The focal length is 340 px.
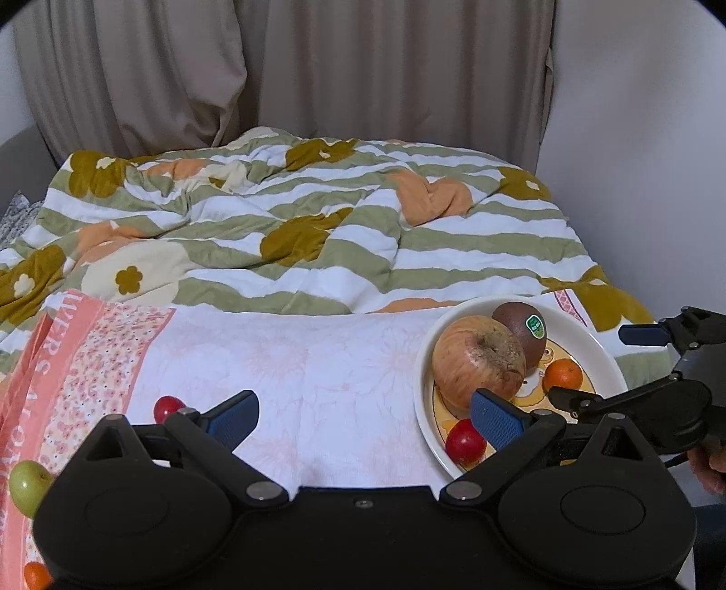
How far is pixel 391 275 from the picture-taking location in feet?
2.117

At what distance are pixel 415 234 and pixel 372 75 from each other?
2.461 feet

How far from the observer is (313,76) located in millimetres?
1009

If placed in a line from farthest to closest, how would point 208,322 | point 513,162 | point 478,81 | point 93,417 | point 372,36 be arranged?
point 513,162 > point 478,81 > point 372,36 > point 208,322 > point 93,417

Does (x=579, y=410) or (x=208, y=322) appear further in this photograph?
(x=208, y=322)

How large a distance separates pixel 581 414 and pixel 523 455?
0.463ft

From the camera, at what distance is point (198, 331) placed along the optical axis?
318 millimetres

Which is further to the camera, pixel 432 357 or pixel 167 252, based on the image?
pixel 167 252

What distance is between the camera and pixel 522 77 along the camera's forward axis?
0.945m

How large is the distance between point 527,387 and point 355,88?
1.213 metres

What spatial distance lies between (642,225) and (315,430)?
0.903 meters

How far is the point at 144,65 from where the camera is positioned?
2.464 ft

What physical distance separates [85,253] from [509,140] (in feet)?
5.012

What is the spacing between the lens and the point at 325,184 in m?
0.841

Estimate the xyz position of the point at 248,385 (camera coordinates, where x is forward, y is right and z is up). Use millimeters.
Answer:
(272, -98, -58)

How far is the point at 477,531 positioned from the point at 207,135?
1405 mm

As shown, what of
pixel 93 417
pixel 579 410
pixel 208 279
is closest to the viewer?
pixel 579 410

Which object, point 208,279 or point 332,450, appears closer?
point 332,450

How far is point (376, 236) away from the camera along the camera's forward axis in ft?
2.163

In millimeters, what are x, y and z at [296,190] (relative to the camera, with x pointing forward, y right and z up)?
(820, -175, 324)

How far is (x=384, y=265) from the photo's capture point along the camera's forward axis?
2.086 feet

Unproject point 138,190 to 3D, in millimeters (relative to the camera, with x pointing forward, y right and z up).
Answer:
(746, -632, 352)

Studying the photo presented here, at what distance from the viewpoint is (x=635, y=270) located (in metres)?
0.677
